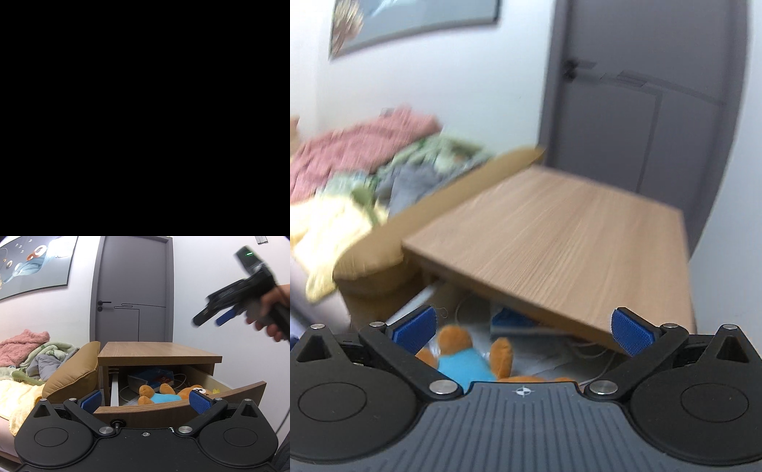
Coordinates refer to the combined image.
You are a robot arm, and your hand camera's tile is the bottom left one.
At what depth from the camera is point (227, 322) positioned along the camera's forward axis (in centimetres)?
80.5

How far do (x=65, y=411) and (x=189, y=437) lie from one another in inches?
3.33

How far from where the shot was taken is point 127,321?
1438 millimetres

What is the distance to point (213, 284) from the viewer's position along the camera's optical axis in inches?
33.97

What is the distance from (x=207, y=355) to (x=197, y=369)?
0.091m

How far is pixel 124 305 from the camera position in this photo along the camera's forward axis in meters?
1.388

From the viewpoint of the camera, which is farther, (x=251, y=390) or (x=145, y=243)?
(x=145, y=243)

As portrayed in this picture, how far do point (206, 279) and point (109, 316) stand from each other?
1.024 m

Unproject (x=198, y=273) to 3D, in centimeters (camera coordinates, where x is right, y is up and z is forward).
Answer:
(47.1, 76.9, 100.9)

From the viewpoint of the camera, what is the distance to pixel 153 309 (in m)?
1.503

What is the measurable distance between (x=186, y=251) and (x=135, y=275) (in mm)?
652

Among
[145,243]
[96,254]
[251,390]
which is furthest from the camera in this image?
[145,243]

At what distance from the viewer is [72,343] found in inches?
48.97

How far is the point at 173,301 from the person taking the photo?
4.858 feet

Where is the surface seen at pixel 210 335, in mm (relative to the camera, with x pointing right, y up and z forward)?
(504, 179, 989)

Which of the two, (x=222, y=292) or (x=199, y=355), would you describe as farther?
(x=199, y=355)

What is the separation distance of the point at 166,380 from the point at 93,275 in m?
1.307

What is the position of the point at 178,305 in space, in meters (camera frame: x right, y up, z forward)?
(0.352, 0.573, 1.402)

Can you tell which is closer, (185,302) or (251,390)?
(251,390)

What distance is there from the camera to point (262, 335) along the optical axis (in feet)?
1.801

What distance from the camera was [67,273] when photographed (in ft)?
3.382

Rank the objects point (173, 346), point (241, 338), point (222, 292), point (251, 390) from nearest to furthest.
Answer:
point (222, 292), point (251, 390), point (173, 346), point (241, 338)

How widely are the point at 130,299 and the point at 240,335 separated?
1152mm
